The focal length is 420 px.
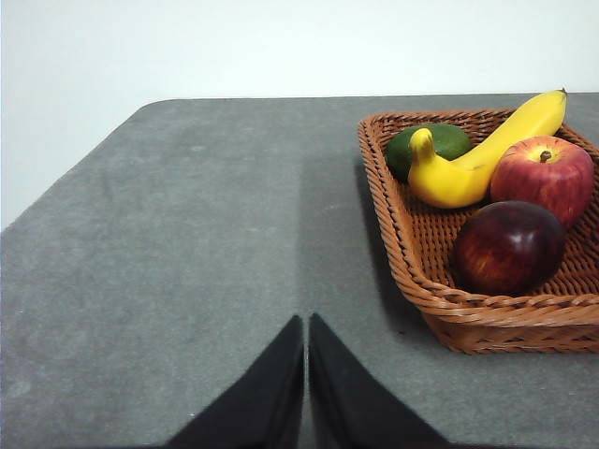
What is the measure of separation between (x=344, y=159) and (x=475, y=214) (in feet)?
0.765

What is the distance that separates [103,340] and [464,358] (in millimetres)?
225

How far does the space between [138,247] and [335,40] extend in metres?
0.463

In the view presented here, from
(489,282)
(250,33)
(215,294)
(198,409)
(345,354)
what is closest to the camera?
(345,354)

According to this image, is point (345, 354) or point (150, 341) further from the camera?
point (150, 341)

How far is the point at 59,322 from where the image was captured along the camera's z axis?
0.944 ft

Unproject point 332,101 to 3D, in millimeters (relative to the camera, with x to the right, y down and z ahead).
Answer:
(43, -202, 693)

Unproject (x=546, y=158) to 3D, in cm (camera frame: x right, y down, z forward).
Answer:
(17.7, -4.9, 31.7)

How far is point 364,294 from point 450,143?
0.175 m

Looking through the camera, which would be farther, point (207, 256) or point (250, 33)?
point (250, 33)

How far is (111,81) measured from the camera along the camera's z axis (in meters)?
0.688

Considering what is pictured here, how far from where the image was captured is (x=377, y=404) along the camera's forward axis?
77mm

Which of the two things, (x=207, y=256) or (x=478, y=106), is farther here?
(x=478, y=106)

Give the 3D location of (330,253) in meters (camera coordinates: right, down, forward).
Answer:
(0.020, 0.024, 0.345)

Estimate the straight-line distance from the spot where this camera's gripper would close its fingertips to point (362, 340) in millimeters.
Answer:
155

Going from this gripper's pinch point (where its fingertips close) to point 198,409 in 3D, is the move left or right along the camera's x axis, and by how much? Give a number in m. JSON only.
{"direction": "left", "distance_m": 0.059}

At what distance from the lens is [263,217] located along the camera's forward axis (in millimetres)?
394

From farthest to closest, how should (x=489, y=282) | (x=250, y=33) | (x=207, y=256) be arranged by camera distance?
(x=250, y=33), (x=207, y=256), (x=489, y=282)

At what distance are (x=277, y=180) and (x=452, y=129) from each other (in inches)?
7.17

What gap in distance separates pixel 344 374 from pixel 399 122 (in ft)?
1.261

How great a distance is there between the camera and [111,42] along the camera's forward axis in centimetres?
65.8

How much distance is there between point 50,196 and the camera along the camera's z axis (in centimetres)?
43.4

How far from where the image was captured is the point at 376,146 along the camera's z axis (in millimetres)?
374

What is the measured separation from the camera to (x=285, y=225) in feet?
1.251

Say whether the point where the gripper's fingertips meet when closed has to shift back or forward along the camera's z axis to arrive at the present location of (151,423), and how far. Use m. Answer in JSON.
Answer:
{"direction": "forward", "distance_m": 0.102}

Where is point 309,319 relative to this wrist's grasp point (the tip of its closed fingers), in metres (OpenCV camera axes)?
(0.001, 0.034, 0.162)

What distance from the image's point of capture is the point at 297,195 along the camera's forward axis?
426 millimetres
